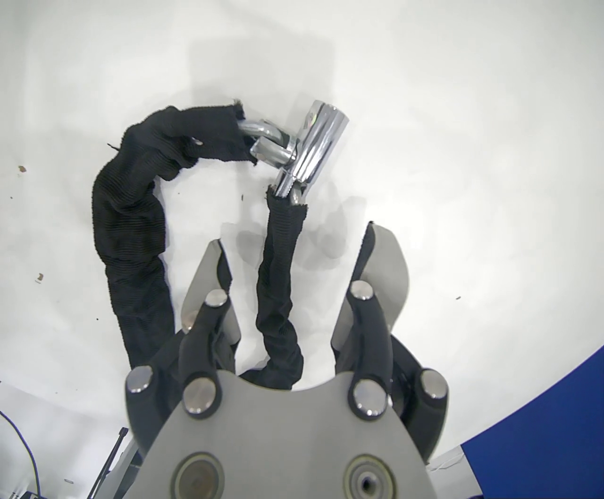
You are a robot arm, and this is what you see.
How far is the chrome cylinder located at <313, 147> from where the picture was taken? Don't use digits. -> eleven centimetres
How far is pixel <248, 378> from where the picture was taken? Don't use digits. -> twenty centimetres
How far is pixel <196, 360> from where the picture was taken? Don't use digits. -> seven centimetres
